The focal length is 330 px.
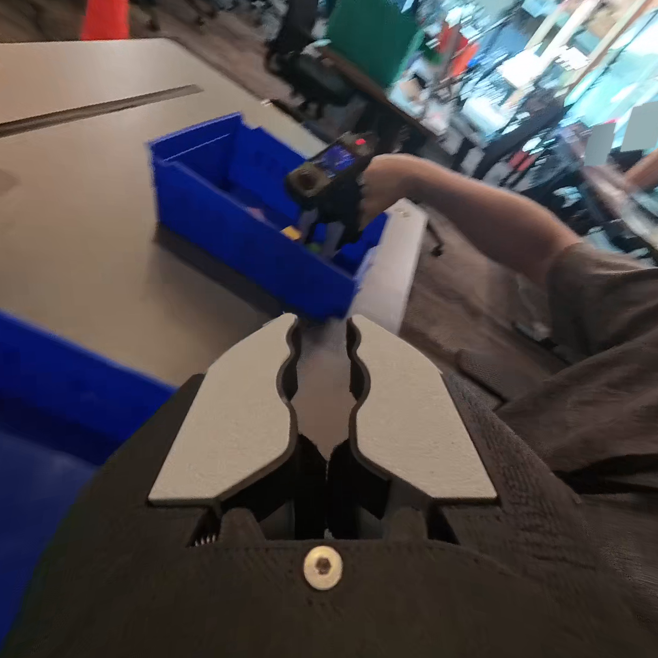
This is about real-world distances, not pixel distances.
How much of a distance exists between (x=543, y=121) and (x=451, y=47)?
0.596 meters

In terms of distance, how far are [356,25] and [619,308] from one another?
6.134 feet

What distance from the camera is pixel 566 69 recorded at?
4.400 metres

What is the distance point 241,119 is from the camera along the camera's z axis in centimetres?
52.2

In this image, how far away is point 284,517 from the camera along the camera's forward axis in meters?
0.289

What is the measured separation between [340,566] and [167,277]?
16.35 inches

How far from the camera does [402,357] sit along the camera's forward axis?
0.101 metres

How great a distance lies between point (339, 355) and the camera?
44.6cm

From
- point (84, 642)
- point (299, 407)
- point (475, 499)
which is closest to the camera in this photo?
point (84, 642)

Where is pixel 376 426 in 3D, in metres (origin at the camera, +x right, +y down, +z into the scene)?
(0.011, 0.024, 0.077)

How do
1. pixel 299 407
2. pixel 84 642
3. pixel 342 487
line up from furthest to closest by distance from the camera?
pixel 299 407
pixel 342 487
pixel 84 642

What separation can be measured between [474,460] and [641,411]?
0.368m

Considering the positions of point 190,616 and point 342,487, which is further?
point 342,487

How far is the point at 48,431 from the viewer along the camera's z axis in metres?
0.254

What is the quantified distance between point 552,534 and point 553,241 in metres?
0.516

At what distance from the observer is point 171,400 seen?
8.4 centimetres

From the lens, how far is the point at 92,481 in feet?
0.211

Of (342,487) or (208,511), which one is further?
(342,487)

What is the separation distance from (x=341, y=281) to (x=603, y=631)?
0.368 m

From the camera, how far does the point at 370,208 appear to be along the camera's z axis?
1.499ft

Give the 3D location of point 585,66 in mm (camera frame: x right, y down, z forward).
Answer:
(3197, -3248, 4281)

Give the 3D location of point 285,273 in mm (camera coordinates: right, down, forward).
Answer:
(-56, -69, 424)

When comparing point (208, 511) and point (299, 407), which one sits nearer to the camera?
point (208, 511)
